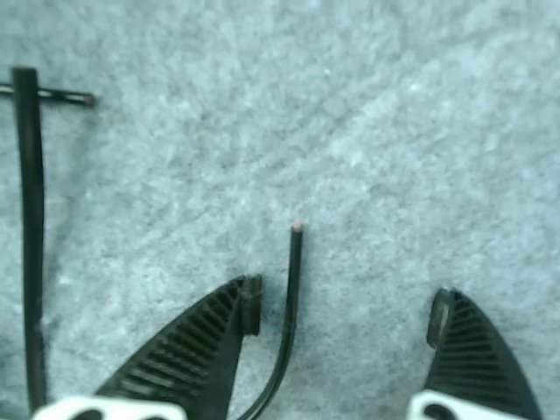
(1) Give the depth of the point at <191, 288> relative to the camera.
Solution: About 11.7cm.
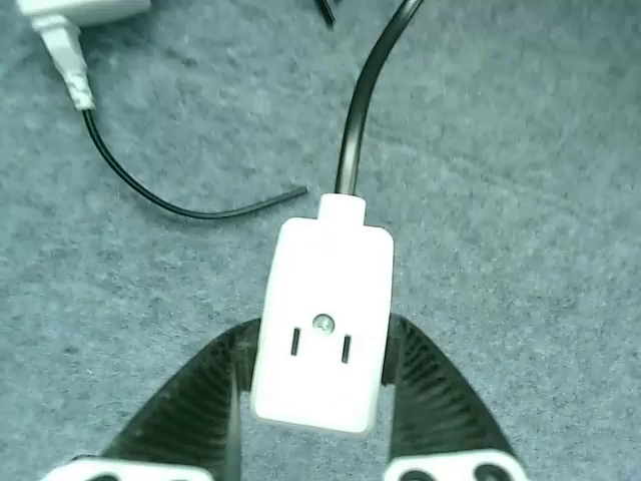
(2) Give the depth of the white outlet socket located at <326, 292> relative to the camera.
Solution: About 11.2cm.
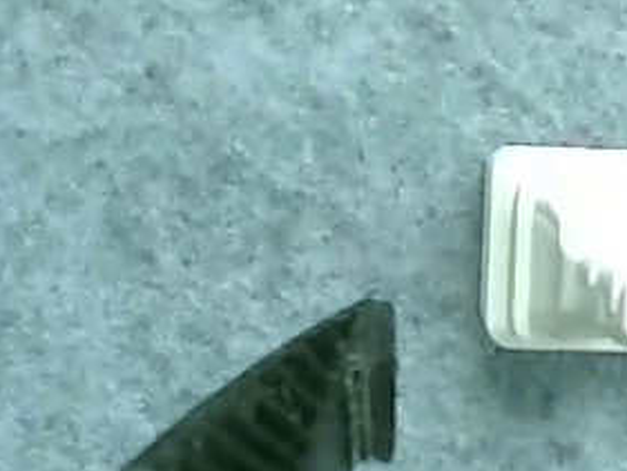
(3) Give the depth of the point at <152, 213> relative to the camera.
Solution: About 17.3cm.
